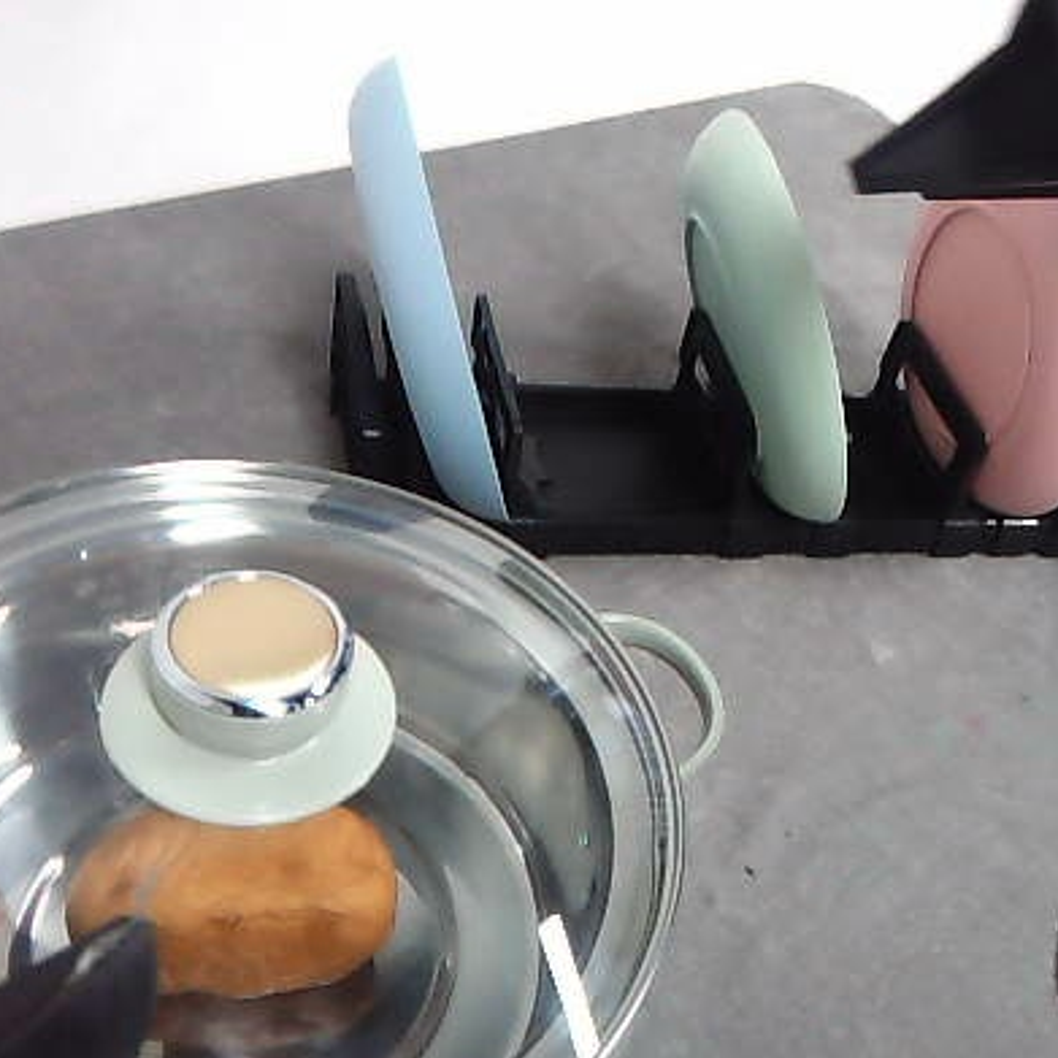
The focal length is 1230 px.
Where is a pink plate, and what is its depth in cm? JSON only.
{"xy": [1021, 355], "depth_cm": 58.7}
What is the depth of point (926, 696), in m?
0.610
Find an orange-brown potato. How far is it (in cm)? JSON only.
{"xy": [242, 907], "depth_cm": 35.4}
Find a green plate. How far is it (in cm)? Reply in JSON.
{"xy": [767, 309], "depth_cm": 53.5}
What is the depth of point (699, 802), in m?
0.535
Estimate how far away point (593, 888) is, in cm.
36.4
